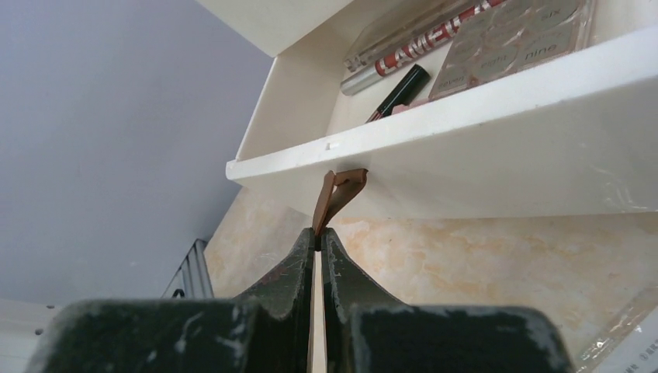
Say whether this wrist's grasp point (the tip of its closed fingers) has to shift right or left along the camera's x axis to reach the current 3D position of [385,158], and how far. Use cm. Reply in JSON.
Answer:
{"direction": "right", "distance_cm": 2.7}

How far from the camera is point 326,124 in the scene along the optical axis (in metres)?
0.292

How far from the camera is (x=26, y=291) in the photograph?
0.588 meters

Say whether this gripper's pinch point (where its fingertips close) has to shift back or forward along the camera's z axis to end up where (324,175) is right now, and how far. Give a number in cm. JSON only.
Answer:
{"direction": "forward", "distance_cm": 2.5}

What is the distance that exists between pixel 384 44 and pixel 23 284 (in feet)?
2.360

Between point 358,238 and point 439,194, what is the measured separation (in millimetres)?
184

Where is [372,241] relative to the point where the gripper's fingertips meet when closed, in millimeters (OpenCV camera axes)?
(45, 29, 170)

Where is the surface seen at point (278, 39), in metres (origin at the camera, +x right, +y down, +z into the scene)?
(-0.037, -0.111, 0.248)

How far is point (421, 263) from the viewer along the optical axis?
268 mm

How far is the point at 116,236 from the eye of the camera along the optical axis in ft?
2.054

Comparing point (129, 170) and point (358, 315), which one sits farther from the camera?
point (129, 170)

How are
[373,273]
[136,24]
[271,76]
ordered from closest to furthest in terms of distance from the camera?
[271,76] < [373,273] < [136,24]

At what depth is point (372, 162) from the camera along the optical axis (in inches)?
5.77

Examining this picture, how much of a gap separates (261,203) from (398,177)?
0.411m

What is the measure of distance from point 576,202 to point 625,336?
8.6 centimetres

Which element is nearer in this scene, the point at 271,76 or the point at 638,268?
the point at 638,268

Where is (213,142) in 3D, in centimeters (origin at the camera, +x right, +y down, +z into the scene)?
(-22.4, -8.9, 64.8)

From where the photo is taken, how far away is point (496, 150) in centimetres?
11.5

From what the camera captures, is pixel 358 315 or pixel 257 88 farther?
pixel 257 88

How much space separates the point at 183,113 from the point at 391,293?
0.508 metres

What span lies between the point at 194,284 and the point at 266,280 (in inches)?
22.86

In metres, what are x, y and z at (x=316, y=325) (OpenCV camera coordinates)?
(-0.003, 0.033, 0.082)

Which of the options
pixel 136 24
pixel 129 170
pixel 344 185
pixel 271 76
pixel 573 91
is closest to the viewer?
pixel 573 91

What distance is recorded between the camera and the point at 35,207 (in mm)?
553

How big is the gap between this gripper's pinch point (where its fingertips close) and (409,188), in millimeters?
49

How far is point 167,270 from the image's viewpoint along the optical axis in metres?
0.694

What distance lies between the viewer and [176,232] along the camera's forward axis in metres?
0.675
